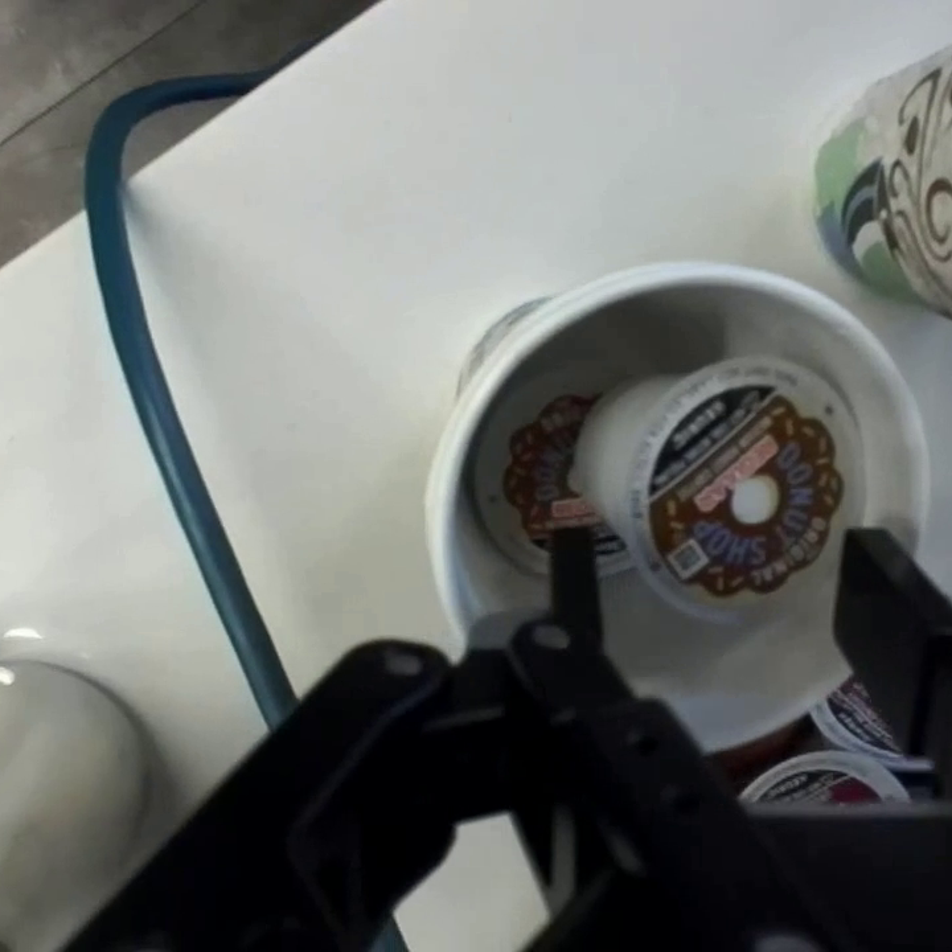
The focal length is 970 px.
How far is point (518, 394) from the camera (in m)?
0.21
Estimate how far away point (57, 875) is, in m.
0.22
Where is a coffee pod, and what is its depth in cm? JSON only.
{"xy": [718, 454], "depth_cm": 17.2}
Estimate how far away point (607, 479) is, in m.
0.19
